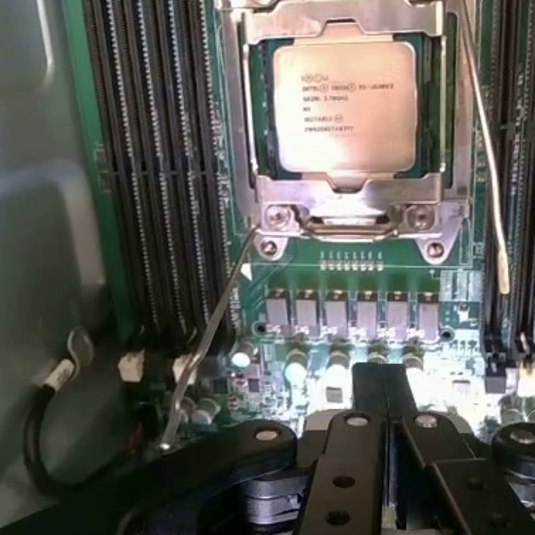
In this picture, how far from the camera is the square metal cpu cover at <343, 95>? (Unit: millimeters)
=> About 165 mm from the camera.
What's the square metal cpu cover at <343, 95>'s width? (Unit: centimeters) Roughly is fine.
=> I'd say 4 cm.
